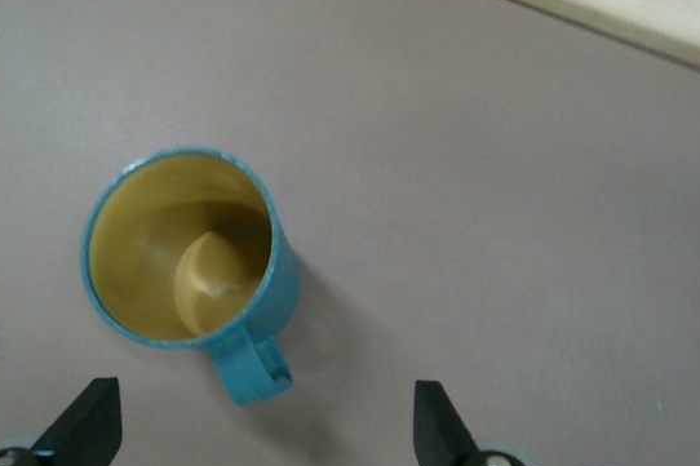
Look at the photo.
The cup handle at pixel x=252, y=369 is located 3 cm from the end effector's fingertips.
